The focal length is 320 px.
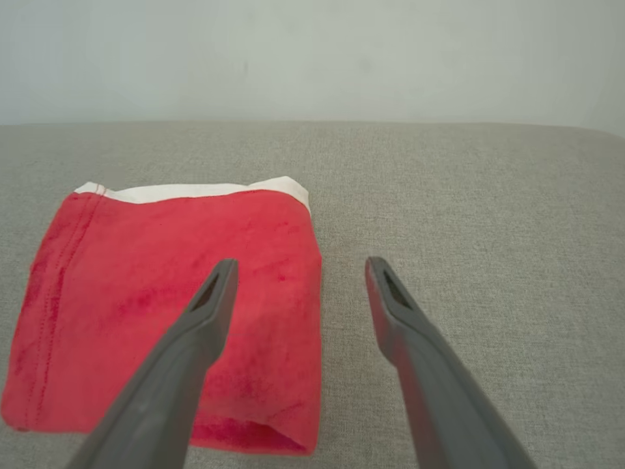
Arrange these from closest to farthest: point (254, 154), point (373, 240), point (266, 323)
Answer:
point (266, 323)
point (373, 240)
point (254, 154)

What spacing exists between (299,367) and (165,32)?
0.536 meters

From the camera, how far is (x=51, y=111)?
0.588 metres

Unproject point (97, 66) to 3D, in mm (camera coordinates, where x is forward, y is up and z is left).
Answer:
(525, 275, 352)

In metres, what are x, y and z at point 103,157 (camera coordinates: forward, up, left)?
(0.334, 0.081, 0.219)

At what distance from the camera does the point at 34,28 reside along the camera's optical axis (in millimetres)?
489

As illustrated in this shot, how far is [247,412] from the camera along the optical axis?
0.136 meters

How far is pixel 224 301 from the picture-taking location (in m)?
0.095

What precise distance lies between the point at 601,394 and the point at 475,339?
0.073 metres

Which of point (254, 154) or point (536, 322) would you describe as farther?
point (254, 154)

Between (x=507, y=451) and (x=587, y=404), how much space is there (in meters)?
0.172

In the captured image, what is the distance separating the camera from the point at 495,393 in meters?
0.167

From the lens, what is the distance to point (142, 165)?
0.319 m

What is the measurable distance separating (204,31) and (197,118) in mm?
139

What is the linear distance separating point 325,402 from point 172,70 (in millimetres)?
549

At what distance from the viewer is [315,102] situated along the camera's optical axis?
1.749ft

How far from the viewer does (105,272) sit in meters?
0.173

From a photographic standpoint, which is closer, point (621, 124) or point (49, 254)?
point (49, 254)

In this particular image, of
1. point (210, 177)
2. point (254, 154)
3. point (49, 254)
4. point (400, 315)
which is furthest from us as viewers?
point (254, 154)

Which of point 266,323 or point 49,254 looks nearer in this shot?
point 266,323

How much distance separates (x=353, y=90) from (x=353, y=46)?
0.061m

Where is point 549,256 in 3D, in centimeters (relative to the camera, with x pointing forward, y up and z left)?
(22.6, -1.6, -17.3)

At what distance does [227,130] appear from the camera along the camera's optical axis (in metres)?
0.374
